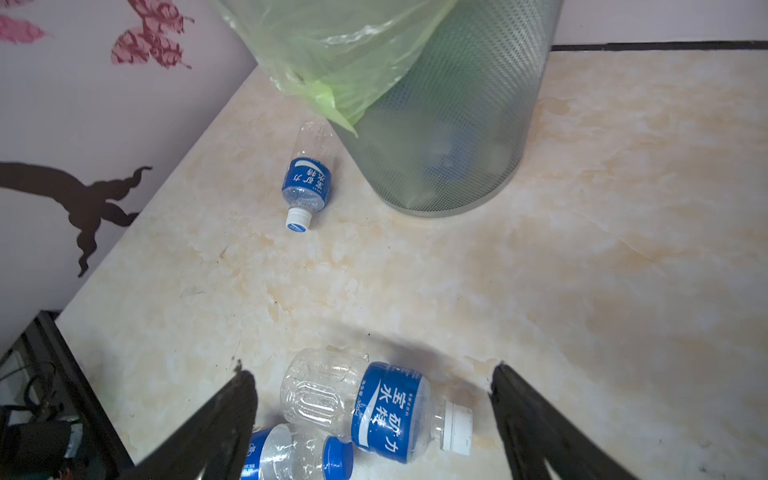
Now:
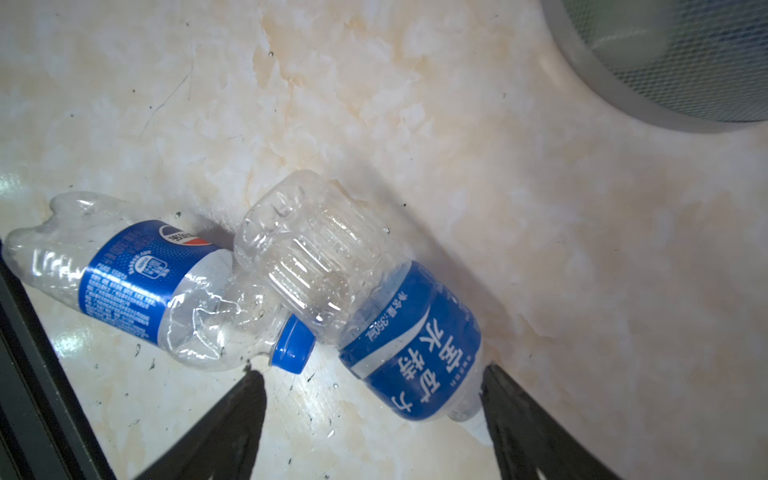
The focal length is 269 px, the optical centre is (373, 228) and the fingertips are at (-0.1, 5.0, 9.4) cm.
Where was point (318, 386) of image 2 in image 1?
out of view
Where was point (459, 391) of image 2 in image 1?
[413, 416]
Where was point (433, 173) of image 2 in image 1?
[375, 307]
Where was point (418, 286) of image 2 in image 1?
[372, 372]
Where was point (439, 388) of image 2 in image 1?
[401, 421]
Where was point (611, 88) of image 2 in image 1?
[432, 213]
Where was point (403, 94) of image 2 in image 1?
[342, 279]
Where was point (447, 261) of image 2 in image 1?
[406, 351]
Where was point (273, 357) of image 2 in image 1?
[324, 473]
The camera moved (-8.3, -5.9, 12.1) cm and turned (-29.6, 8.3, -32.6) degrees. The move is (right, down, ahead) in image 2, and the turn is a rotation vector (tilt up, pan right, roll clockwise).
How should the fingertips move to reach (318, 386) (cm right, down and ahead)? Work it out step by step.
In image 1: out of view, so can't triangulate
Estimated depth ≈ 17.8 cm
Right of the camera ≈ -3.6 cm
Down from the camera ≈ 9.8 cm
Offset = (right, down, depth) − fingertips = (-3.6, 9.8, 17.8) − (-0.1, 5.0, 9.4) = (-3.5, 4.8, 8.4) cm
Would closing now pinch that exact spot? no
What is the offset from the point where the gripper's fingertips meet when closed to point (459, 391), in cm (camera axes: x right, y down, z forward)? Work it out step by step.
In image 1: (413, 416)
Lens distortion: small
With the camera's turn undone = (413, 416) rotated by (29.6, -8.3, 32.6) degrees = (317, 243)
Parallax in y = 243 − 391 = -148 px
Pixels from centre = 243 − 228 = 15 px
Depth = (focal length × move down − pixels from centre × move ahead) / parallax = (269 × (-5.9) − 15 × 12.1) / (-148) = (-1587.1 − 181.5) / (-148) = -1768.6 / (-148) = 11.9 cm
Right of the camera ≈ 3.9 cm
Down from the camera ≈ 6.7 cm
Offset = (right, down, depth) − fingertips = (3.9, 6.7, 11.9) − (-0.1, 5.0, 9.4) = (4.0, 1.7, 2.5) cm
Would closing now pinch that exact spot? no
